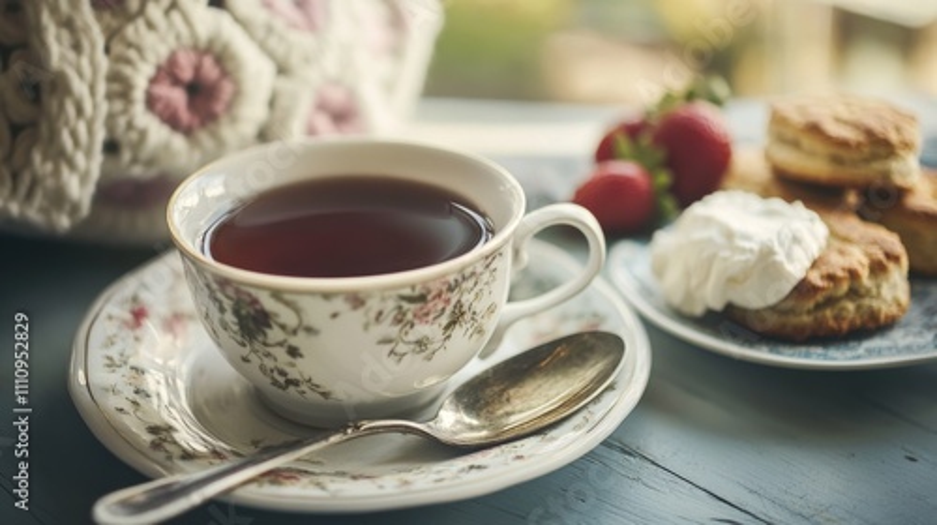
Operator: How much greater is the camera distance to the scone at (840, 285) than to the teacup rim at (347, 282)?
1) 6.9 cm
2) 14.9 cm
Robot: 1)
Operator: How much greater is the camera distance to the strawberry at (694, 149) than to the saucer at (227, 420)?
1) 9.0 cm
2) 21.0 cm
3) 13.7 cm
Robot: 3)
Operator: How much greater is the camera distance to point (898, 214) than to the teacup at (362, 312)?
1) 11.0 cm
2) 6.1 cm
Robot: 1)
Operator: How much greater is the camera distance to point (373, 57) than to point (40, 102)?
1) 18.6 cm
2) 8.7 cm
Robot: 2)
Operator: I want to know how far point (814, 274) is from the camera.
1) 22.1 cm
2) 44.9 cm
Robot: 2)
